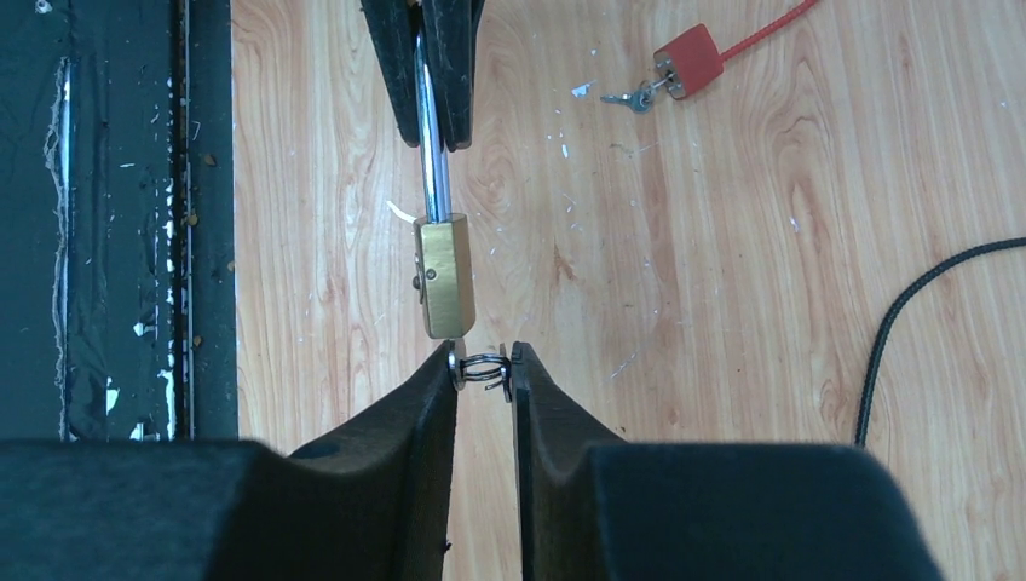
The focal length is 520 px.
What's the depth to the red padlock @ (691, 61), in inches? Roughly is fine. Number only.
12
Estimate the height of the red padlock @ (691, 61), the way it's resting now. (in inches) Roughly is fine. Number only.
1
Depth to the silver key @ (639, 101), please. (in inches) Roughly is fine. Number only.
13
